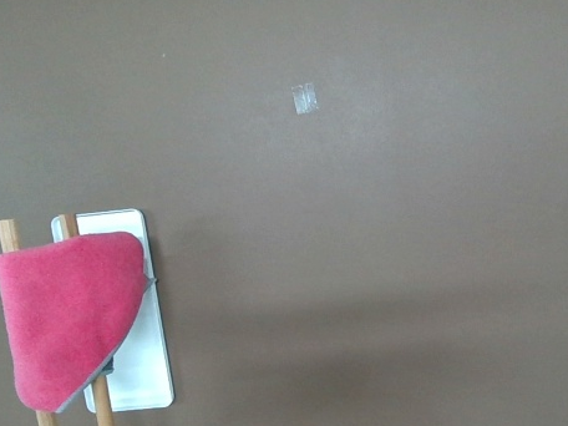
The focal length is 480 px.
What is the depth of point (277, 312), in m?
0.572
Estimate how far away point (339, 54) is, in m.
0.529
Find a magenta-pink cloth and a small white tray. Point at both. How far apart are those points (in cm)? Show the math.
Magenta-pink cloth: at (72, 293), depth ≈ 46.1 cm
Small white tray: at (138, 384), depth ≈ 58.3 cm
Gap across the image ≈ 11.7 cm
Depth gap = 58.3 - 46.1 = 12.2 cm
Distance = sqrt(gap across the image^2 + depth gap^2) = sqrt(11.7^2 + 12.2^2) = 16.9 cm
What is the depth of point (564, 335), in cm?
57.0
